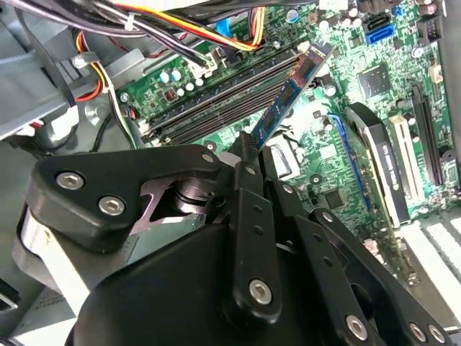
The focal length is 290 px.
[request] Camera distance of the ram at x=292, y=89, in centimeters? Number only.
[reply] 15.6
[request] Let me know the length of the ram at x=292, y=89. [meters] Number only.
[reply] 0.062
